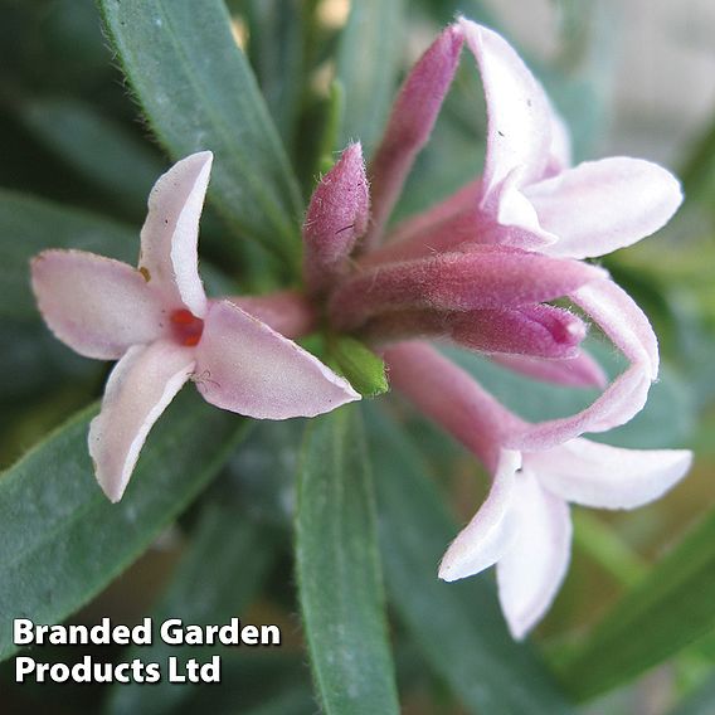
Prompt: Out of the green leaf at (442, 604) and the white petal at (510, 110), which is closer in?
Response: the white petal

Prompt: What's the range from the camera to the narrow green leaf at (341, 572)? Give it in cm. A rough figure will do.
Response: 7 centimeters

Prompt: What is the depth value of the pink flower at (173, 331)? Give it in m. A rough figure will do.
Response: 0.06 meters

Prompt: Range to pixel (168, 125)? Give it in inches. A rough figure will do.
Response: 3 inches

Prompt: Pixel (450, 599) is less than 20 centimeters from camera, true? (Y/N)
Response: Y

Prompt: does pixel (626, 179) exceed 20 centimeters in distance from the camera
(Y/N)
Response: N

